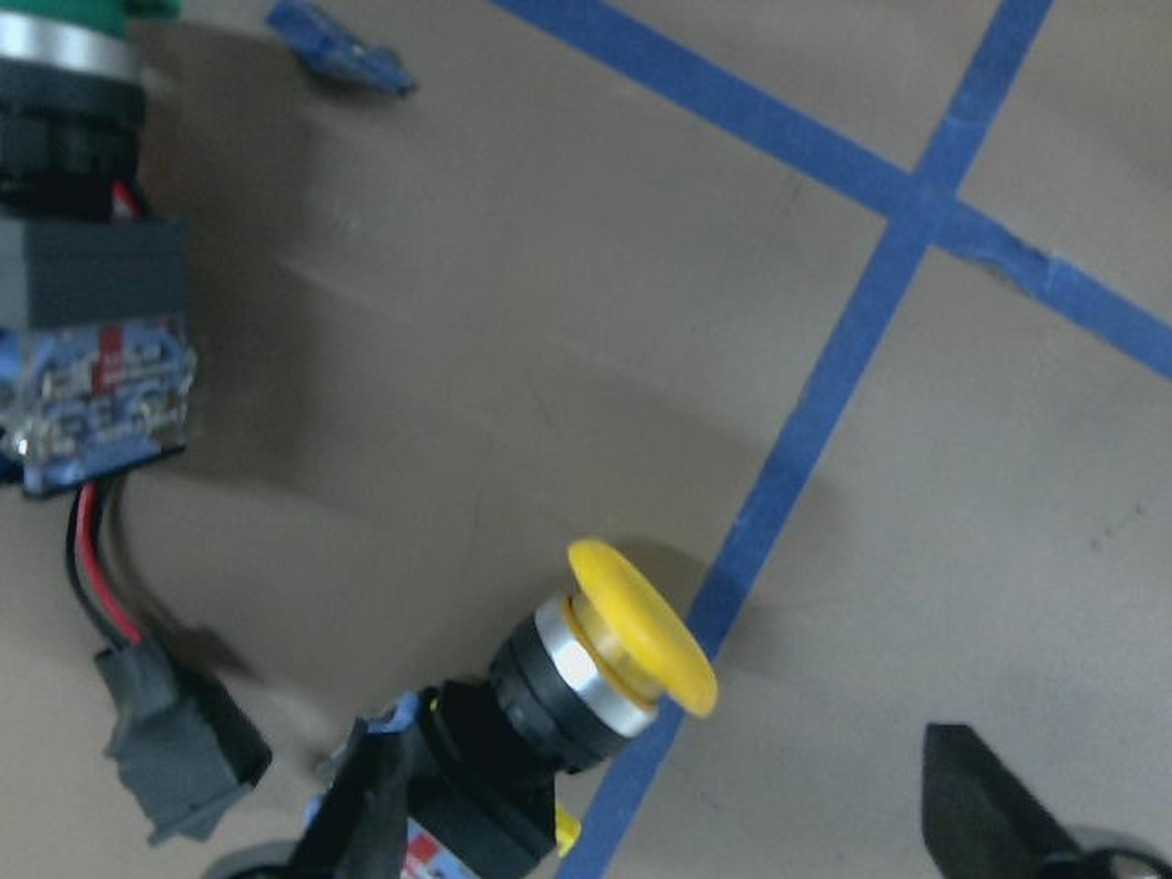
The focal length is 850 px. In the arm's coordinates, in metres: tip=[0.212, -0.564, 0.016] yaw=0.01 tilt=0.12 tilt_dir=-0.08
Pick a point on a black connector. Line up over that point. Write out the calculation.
Black connector: pixel (189, 751)
Going straight down, the gripper lands at: (638, 701)
Gap right in the image ~ -0.085 m
Gap up in the image ~ 0.004 m
Image right, in the arm's axes = (cos(yaw), sin(yaw)) = (cos(0.01), sin(0.01)) = (1.000, 0.010)
Image up, in the arm's axes = (-sin(yaw), cos(yaw)) = (-0.010, 1.000)
Move = gap right * image right + gap up * image up = -0.085 * (1.000, 0.010) + 0.004 * (-0.010, 1.000) = (-0.085, 0.003) m
Target = tip + move = (0.212, -0.564) + (-0.085, 0.003) = (0.127, -0.561) m
Length of the move = sqrt((-0.085)**2 + 0.003**2) = 0.085 m
Lined up before the move (within 0.02 m)? 0.085 >= 0.02, so no
